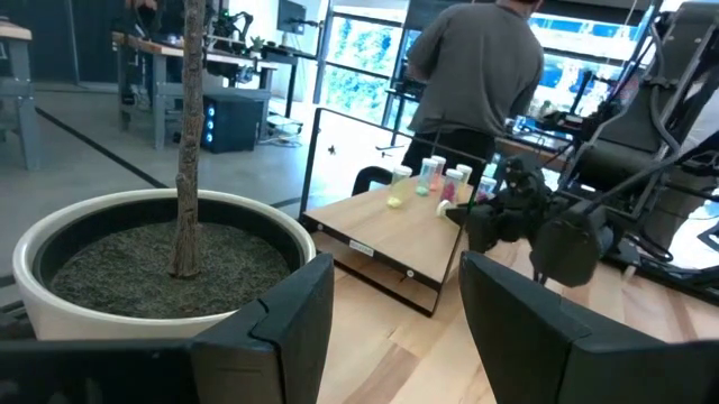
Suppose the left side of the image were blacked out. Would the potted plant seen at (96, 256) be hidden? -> yes
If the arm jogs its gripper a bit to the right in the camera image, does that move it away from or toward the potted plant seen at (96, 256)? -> away from
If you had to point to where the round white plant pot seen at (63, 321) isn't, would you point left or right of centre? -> right
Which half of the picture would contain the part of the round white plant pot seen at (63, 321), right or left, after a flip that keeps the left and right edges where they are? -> left
